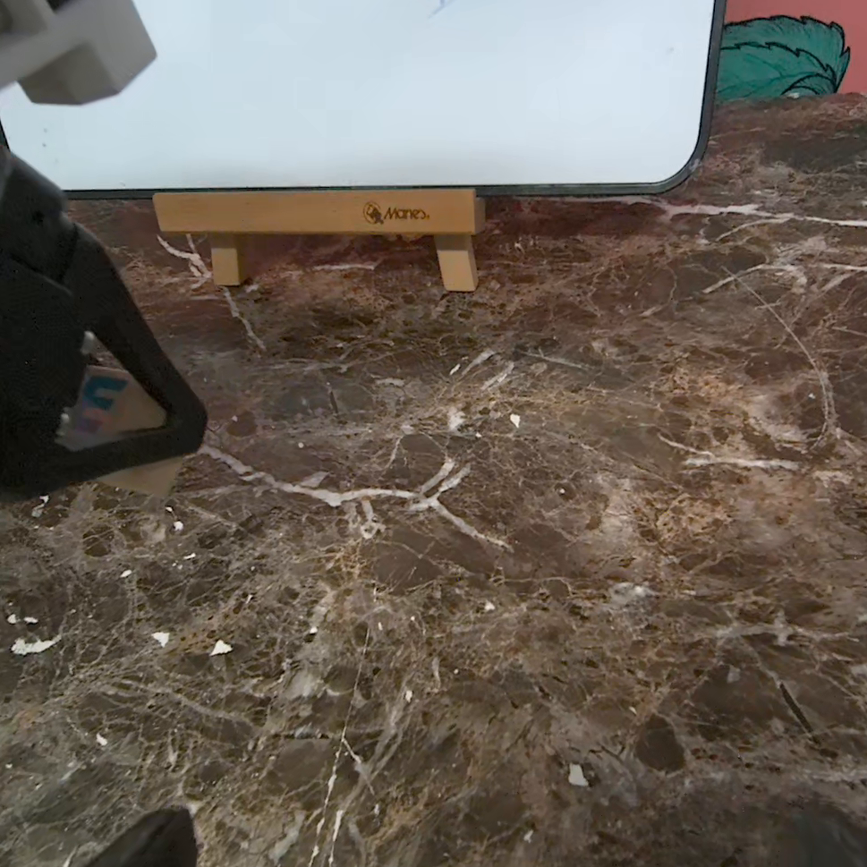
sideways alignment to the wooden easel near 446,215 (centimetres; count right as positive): -2.5
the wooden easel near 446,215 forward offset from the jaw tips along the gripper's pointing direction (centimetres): 28.4
